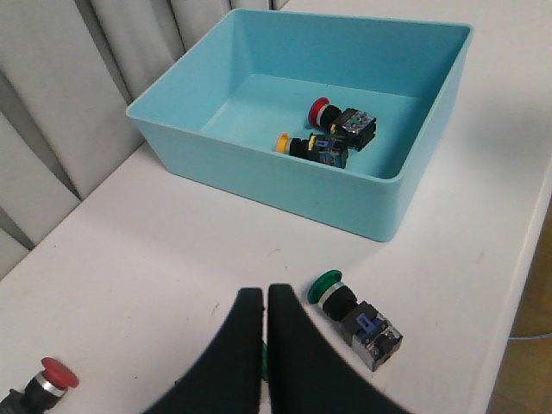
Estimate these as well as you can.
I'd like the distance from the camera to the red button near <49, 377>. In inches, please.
roughly 13 in
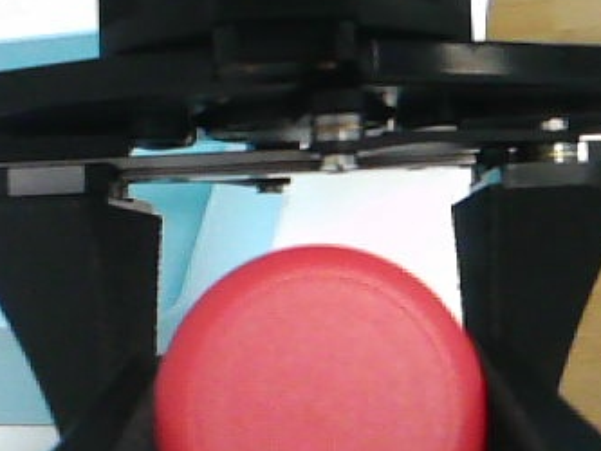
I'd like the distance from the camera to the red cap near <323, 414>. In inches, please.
roughly 4 in
